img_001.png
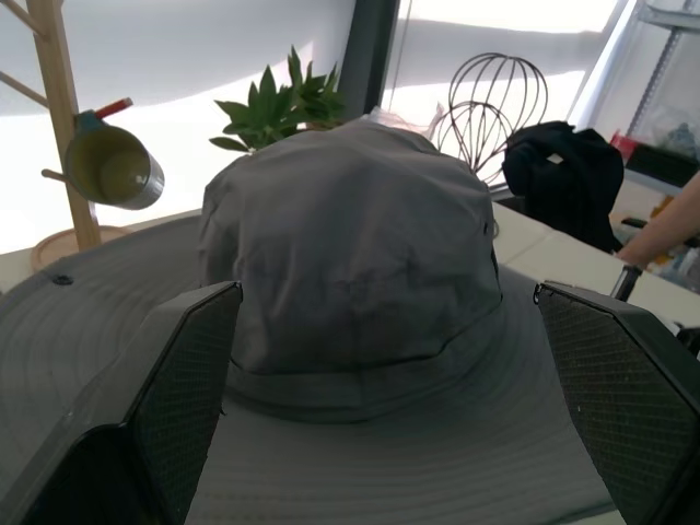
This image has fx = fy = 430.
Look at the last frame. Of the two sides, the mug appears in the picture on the left.
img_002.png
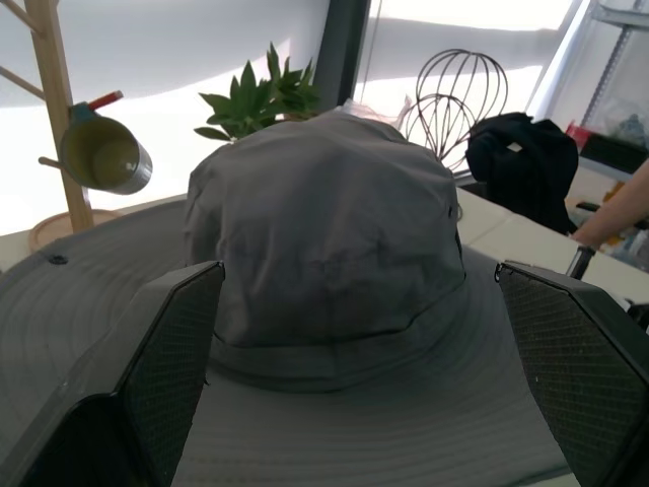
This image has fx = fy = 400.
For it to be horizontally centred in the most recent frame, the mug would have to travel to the right.
